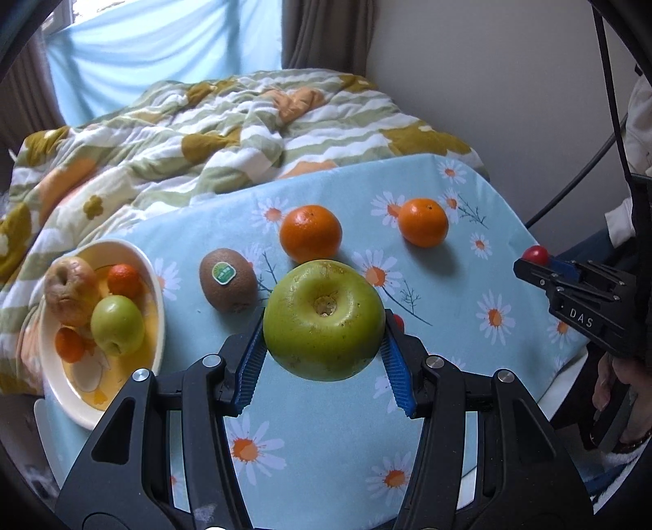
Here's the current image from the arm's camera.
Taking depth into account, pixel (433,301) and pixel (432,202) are 10.8 cm apart.
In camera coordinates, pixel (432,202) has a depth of 25.6 cm.
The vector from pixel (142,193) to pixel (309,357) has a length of 64.7 cm.
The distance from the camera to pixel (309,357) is 8.5 cm.
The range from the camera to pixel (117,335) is 14.3 cm.
